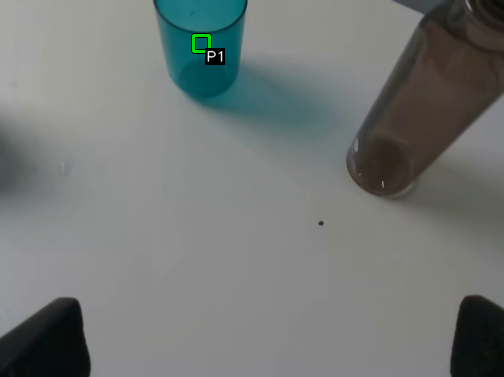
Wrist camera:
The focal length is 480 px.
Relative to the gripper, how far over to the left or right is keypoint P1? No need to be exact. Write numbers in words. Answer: left: three centimetres
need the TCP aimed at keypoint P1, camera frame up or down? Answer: up
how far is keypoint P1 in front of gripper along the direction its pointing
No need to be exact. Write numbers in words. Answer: twenty-nine centimetres
